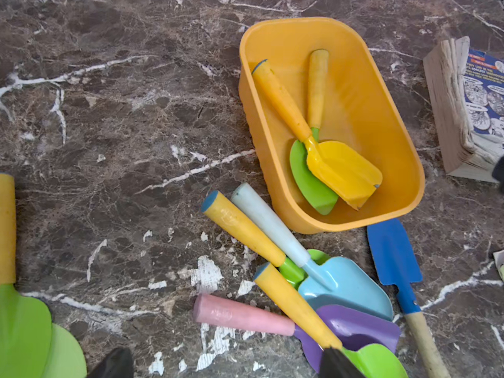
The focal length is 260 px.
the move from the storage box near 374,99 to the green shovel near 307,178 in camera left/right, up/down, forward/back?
Left by 3.2 inches, down by 3.5 inches and back by 0.1 inches.
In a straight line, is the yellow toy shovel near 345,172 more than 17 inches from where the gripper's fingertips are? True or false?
False.
